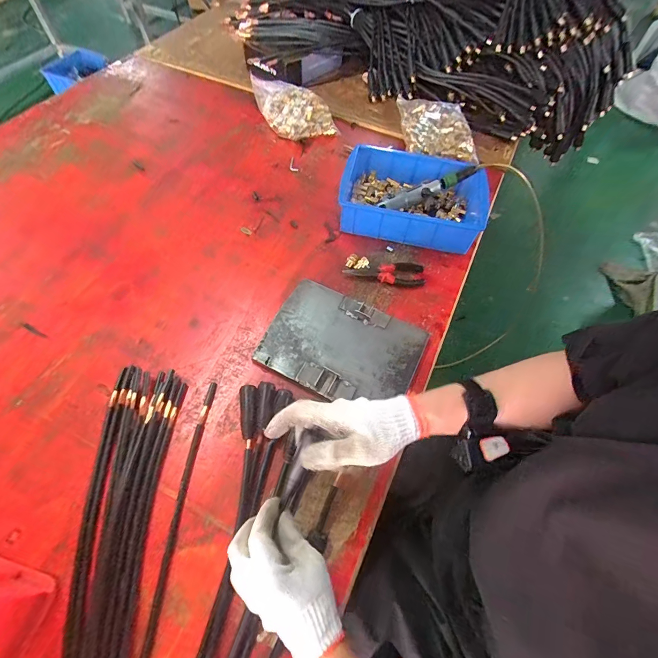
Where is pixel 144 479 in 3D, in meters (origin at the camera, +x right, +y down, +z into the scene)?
(-0.256, 0.210, 0.482)

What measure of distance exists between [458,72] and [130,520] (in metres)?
1.266

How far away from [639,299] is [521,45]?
1.347 m

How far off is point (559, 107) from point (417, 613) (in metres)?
1.230

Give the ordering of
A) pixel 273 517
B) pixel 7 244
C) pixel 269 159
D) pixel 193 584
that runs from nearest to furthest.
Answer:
pixel 273 517, pixel 193 584, pixel 7 244, pixel 269 159

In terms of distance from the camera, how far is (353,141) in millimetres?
988

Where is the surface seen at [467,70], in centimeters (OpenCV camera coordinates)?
(38.9, -72.6, 97.4)

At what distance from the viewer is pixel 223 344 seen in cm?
60.6

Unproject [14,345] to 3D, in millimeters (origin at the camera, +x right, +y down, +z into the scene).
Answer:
(-527, 27, 581)

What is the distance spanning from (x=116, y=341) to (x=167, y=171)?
1.508 feet

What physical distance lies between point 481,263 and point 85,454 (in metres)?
1.710

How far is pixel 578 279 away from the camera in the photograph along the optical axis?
1.641 meters

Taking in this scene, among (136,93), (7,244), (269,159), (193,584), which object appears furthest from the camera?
(136,93)

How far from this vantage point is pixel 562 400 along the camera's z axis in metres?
0.410

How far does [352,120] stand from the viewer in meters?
0.954

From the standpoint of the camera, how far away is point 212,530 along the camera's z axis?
0.463m

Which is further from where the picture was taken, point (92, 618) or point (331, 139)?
point (331, 139)

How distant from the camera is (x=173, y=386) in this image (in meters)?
0.554

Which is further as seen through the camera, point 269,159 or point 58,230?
point 269,159

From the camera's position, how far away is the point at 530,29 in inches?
31.97

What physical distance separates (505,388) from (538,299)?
1.433m

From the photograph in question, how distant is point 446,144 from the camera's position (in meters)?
0.877

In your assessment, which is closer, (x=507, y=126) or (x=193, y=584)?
(x=193, y=584)
